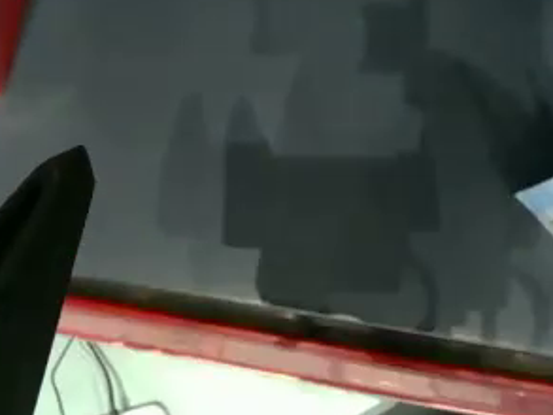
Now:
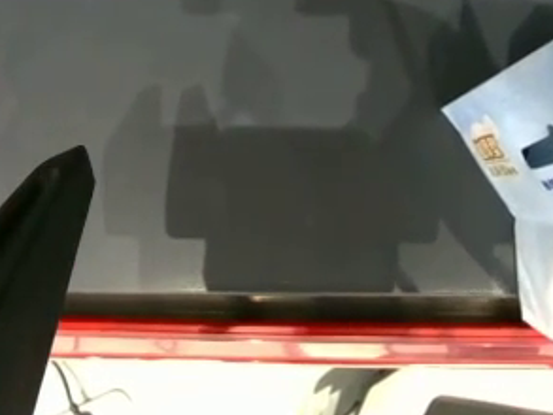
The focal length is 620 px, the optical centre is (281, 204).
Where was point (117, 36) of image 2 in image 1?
[342, 87]
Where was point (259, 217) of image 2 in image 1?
[447, 265]
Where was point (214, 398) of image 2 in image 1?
out of view
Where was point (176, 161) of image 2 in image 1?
[379, 203]
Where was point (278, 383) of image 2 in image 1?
out of view
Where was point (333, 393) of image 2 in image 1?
out of view
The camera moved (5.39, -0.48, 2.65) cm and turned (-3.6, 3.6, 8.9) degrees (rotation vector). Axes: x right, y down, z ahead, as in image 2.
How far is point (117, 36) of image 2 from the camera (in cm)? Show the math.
Match in image 1: (342, 87)
Lens distortion: small
With the camera's turn undone = (342, 87) rotated by (3.6, -3.6, -8.9) degrees = (282, 42)
Shift in x = 282 - 117 = 165 px
Pixels from centre = 282 - 281 = 1 px
Depth = (focal length * move right - pixels from centre * move ahead) / shift = (620 * 5.39 - 1 * 2.65) / 165 = (3341.8 - 2.65) / 165 = 3339.15 / 165 = 20.2 cm
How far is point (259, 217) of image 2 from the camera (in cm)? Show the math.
Match in image 1: (447, 265)
Lens distortion: small
With the camera's turn undone = (447, 265) rotated by (3.6, -3.6, -8.9) degrees = (410, 202)
Shift in x = 410 - 259 = 151 px
Pixels from centre = 410 - 281 = 129 px
Depth = (focal length * move right - pixels from centre * move ahead) / shift = (620 * 5.39 - 129 * 2.65) / 151 = (3341.8 - 341.85) / 151 = 2999.95 / 151 = 19.9 cm
